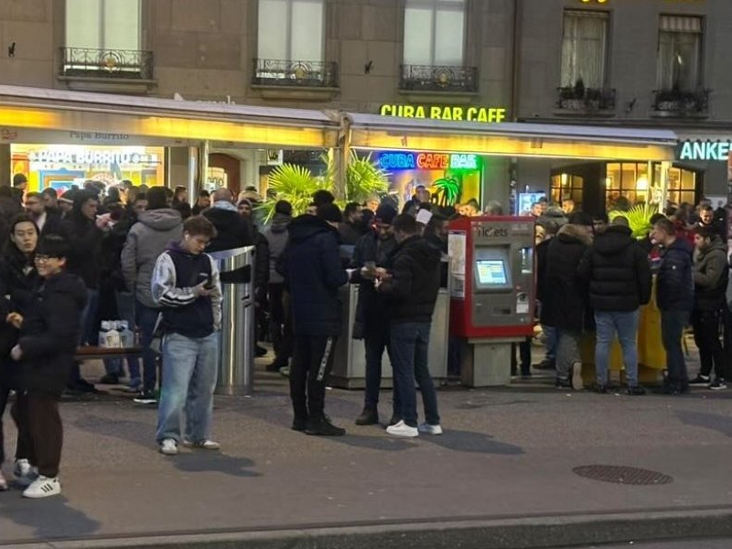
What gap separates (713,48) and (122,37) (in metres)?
14.1

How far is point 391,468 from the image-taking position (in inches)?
372

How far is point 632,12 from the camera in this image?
30.7 metres

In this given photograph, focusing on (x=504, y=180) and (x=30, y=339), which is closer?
(x=30, y=339)

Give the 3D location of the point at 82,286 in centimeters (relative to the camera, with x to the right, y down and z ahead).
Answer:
(-174, 8, 802)

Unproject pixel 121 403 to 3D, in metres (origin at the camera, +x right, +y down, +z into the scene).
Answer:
(-2.15, 1.14, 11.51)

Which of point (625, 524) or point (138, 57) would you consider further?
point (138, 57)

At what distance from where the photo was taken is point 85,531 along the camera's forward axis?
726 cm

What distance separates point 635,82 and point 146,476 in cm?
2404

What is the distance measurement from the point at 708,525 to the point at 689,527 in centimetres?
14

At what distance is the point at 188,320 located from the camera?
9326mm

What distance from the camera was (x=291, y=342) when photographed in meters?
13.5

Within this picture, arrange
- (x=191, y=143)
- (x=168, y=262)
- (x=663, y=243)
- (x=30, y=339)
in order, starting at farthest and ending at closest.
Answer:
1. (x=191, y=143)
2. (x=663, y=243)
3. (x=168, y=262)
4. (x=30, y=339)

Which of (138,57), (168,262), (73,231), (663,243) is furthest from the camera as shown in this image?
(138,57)

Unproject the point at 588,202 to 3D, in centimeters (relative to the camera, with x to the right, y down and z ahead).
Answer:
(517, -167, 3093)

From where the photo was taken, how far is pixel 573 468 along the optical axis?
9.79m

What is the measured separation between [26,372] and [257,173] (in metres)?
18.7

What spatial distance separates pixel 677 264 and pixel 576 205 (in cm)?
1720

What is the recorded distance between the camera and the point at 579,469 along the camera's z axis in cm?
973

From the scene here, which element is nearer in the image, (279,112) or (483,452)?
(483,452)

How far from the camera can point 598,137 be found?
21.5m

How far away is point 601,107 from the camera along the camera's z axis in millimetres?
30349

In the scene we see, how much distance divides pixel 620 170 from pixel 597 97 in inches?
70.4
